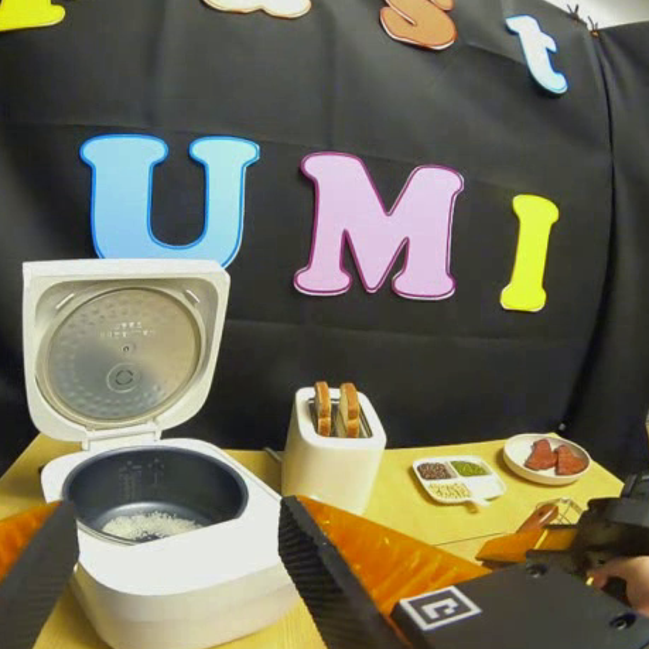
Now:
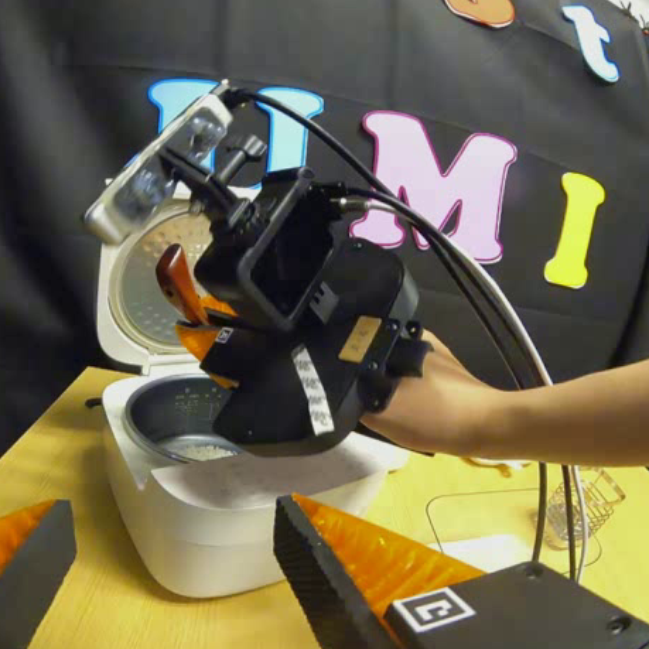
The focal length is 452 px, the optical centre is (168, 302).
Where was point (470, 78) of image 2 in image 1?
[410, 106]
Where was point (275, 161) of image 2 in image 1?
[211, 217]
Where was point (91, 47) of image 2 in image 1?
[22, 104]
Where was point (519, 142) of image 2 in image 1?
[465, 169]
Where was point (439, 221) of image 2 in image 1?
[386, 261]
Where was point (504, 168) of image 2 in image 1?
[451, 199]
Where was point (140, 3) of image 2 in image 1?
[70, 54]
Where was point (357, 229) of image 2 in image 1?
[301, 278]
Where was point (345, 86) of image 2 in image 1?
[281, 128]
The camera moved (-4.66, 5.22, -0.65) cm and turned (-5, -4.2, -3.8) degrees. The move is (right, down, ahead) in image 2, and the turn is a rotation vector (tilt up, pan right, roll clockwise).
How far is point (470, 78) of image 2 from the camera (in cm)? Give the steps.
Same point in image 1: (410, 106)
Lens distortion: too large to triangulate
Depth ≈ 67.3 cm
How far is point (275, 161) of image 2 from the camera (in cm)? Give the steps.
Same point in image 1: (211, 217)
Lens distortion: too large to triangulate
Depth ≈ 78.5 cm
